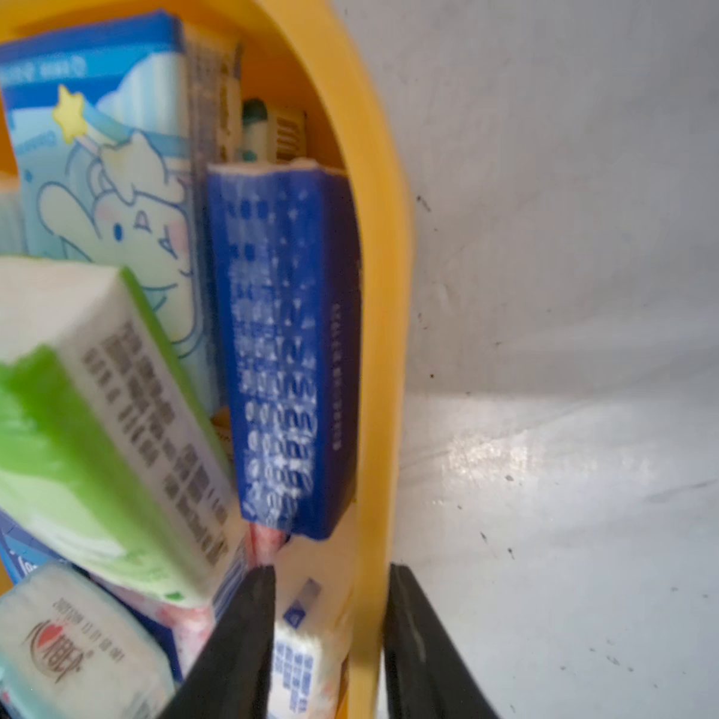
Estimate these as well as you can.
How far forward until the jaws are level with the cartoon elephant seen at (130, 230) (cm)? Approximately 2 centimetres.
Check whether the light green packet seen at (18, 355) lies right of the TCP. no
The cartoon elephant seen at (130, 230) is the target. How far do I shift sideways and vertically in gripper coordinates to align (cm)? Shift 4 centimetres left and 7 centimetres up.
